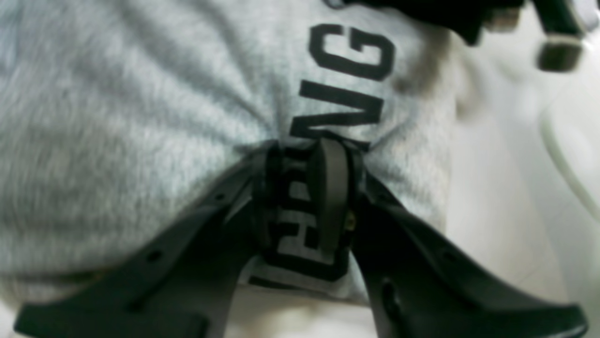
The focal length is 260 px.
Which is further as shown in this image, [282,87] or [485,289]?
[282,87]

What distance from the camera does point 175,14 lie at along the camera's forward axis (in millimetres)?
118

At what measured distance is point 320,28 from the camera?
0.13 m

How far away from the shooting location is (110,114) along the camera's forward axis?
0.11m

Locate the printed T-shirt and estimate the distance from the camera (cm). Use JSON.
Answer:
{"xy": [140, 117], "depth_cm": 10.9}

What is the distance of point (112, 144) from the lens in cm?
10.4

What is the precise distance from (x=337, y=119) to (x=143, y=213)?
3.75 inches

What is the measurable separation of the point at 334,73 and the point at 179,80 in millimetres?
74

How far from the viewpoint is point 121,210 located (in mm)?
102

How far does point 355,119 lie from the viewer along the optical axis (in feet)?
0.42

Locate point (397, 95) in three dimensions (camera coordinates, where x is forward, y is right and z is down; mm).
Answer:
(131, 47, -39)

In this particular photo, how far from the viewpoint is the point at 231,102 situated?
0.12m

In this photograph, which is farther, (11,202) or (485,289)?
(11,202)

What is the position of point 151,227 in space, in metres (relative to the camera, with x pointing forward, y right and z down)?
(0.104, -0.063, 0.023)

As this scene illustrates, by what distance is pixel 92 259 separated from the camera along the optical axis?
10.0 cm

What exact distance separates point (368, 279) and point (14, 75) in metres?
0.17

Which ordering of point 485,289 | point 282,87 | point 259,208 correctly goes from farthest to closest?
point 282,87
point 259,208
point 485,289

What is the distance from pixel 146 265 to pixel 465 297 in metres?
0.07
